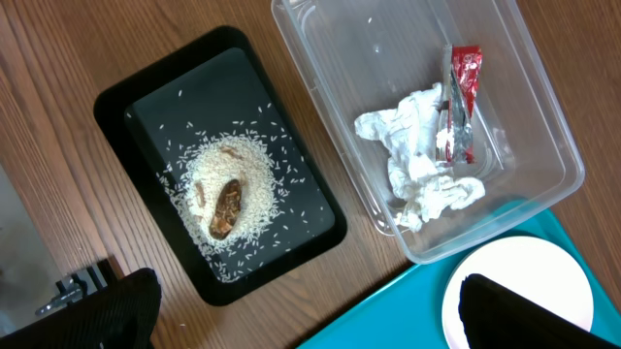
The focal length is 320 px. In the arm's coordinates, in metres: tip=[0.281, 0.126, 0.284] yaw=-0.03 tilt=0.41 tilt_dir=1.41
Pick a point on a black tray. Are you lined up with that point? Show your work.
Black tray: at (212, 71)
Going straight down, the gripper lands at: (297, 191)
Error right in the picture: about -0.101 m
Error up in the picture: about 0.141 m
Picture right, in the arm's axes = (cos(yaw), sin(yaw)) = (cos(-0.03), sin(-0.03)) = (1.000, -0.030)
Picture up, in the arm's axes = (-sin(yaw), cos(yaw)) = (0.030, 1.000)
Move = error right * picture right + error up * picture up = -0.101 * (1.000, -0.030) + 0.141 * (0.030, 1.000) = (-0.097, 0.144) m
New position = tip + move = (0.281, 0.126) + (-0.097, 0.144) = (0.184, 0.270) m
Distance to move = sqrt((-0.097)^2 + 0.144^2) = 0.174 m
Lined up (within 0.02 m)? 0.174 >= 0.02, so no
